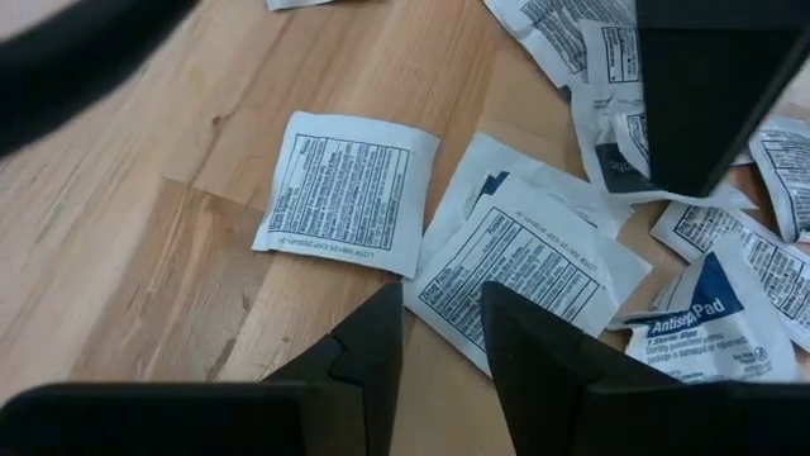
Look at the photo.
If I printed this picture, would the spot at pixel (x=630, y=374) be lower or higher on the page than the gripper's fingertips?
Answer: Lower
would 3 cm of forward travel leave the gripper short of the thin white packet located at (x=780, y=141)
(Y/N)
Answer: Y
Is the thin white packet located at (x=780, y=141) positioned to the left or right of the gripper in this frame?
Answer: Right
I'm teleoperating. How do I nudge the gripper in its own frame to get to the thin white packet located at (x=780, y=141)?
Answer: Right 12.5 cm, up 3.6 cm and forward 5.4 cm
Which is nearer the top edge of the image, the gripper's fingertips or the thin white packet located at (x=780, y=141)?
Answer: The thin white packet located at (x=780, y=141)
